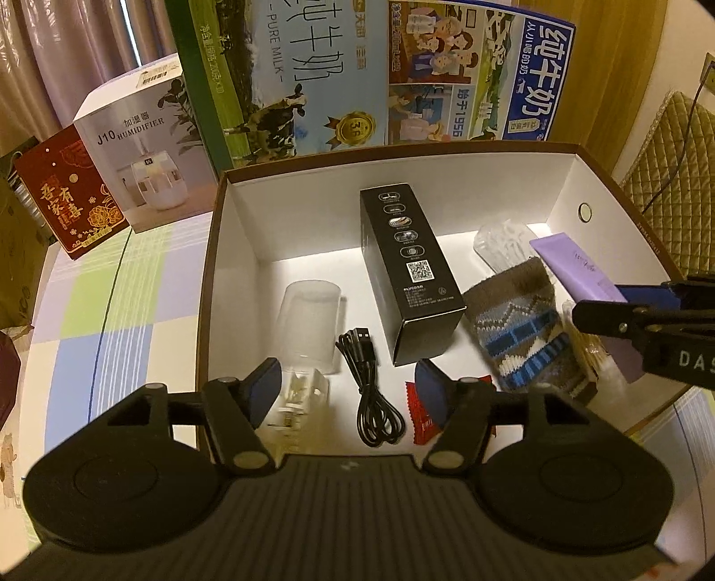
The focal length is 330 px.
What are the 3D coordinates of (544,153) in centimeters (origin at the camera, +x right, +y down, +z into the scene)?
(18.8, -12.5, 26.3)

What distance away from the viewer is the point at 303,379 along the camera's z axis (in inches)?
9.15

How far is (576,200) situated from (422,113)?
22.2 cm

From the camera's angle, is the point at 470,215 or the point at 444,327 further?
the point at 470,215

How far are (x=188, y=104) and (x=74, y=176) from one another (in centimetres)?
17.6

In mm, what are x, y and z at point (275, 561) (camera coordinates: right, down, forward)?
(-11, 41, 35)

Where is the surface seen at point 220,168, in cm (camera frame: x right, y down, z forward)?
(-14.5, -13.0, 34.2)

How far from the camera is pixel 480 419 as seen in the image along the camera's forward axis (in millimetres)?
74

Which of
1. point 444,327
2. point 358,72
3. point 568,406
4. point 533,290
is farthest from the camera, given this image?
point 358,72

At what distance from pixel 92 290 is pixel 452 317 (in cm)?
39.9

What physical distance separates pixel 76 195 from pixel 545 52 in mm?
636

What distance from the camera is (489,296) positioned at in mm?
240

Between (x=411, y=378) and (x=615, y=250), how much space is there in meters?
0.231

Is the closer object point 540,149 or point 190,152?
point 540,149

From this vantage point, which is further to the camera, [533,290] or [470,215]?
[470,215]

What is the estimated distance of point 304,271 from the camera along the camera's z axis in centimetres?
32.4

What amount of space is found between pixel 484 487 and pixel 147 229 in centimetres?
44.5

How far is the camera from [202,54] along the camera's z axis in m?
0.229

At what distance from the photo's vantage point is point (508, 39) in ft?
0.979

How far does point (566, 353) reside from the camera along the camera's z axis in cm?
23.3

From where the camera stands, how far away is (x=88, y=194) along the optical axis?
1.014 feet

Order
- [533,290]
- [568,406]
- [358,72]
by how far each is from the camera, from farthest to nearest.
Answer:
[358,72] → [533,290] → [568,406]

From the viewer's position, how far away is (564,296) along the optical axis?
0.963ft
